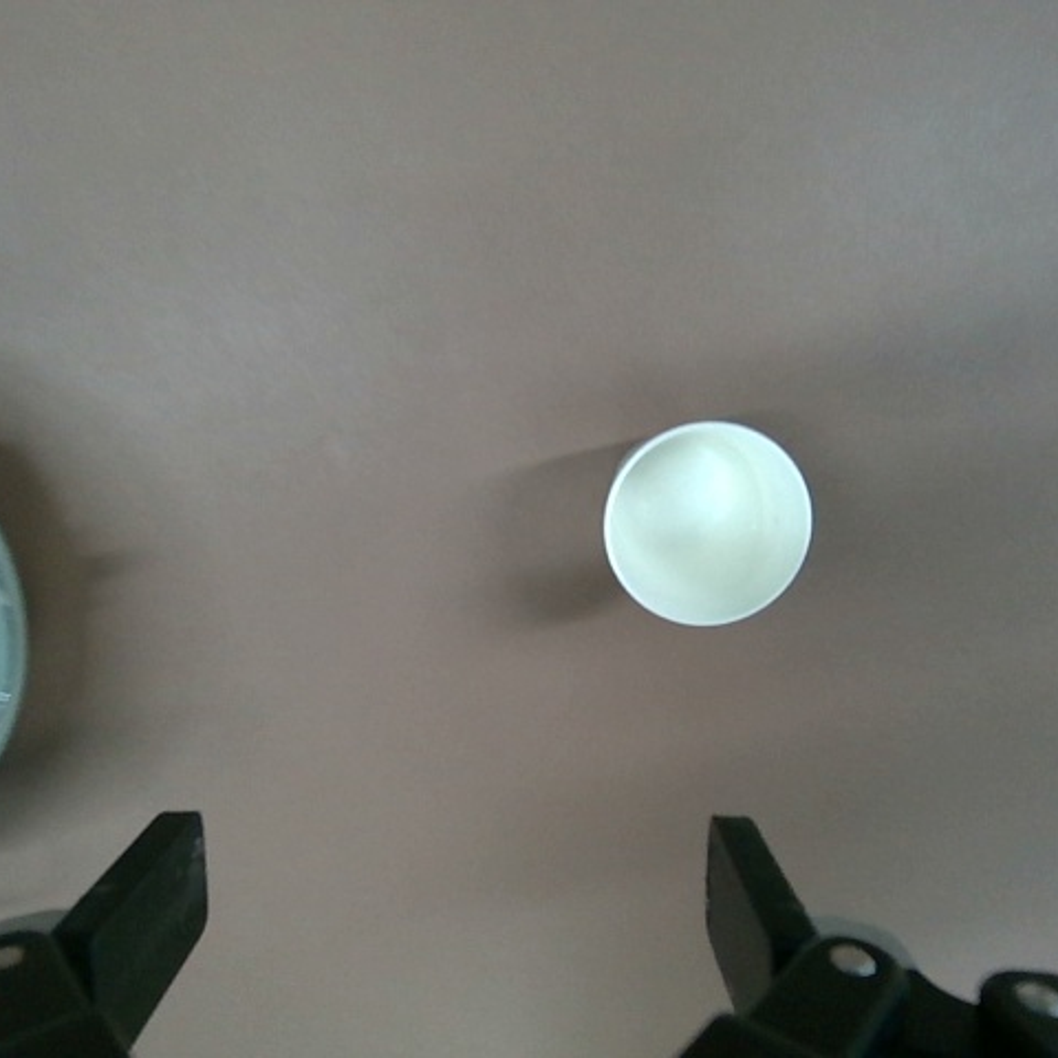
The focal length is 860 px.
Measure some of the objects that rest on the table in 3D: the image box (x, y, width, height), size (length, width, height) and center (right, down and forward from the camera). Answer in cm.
white cup: [604, 421, 209, 205]; [7.8, 6.7, 7.4]; [7.2, -0.6, 36.6] cm

